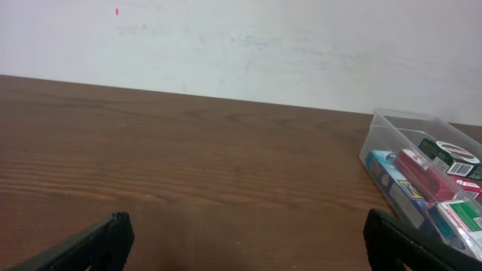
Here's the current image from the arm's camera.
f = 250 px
Operator: Would the gripper still be short of the container at (x=432, y=204) after advancing 7 cm in the direction it points? Return a boolean.
Robot: True
Operator: Is the container at (x=432, y=204) located on the left relative to the gripper in this image? Return a boolean.
Robot: False
